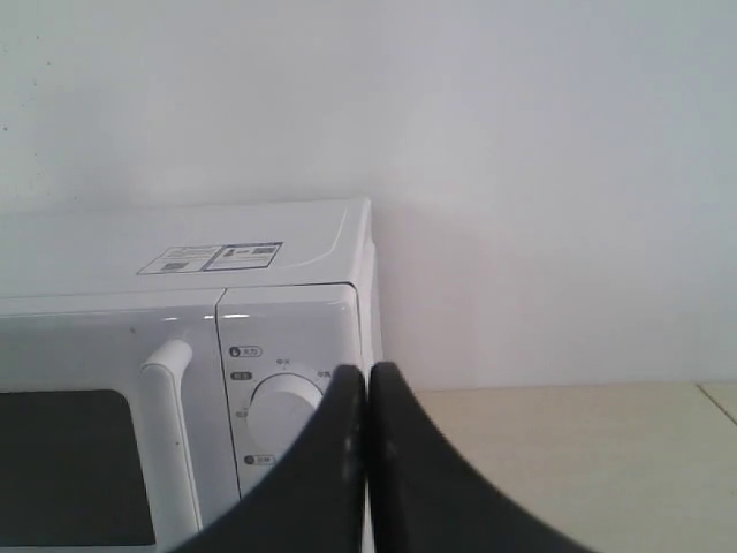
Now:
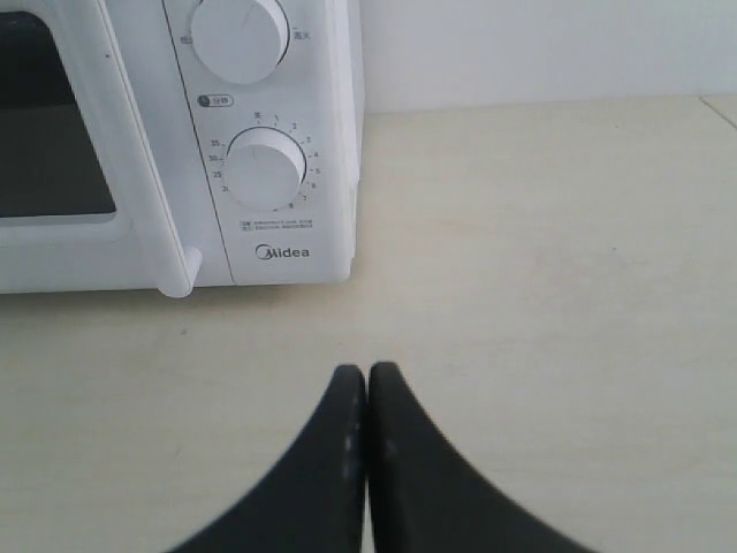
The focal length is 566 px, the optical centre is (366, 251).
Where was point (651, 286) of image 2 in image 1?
out of view
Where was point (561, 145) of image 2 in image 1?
[571, 439]
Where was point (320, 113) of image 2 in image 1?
hidden
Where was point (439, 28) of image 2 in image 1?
[450, 322]
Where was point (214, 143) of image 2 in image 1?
hidden
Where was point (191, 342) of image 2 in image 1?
out of view
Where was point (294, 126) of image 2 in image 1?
hidden
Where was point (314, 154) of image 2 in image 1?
hidden
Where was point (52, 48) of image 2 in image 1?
[130, 423]
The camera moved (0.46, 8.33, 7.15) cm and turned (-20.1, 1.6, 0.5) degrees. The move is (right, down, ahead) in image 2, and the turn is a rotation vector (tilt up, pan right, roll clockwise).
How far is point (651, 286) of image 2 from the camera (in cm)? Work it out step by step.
In image 1: out of view, so can't triangulate
Estimated depth ≈ 39.9 cm
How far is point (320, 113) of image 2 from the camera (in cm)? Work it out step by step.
In image 1: hidden, so can't triangulate
Estimated depth ≈ 31.9 cm
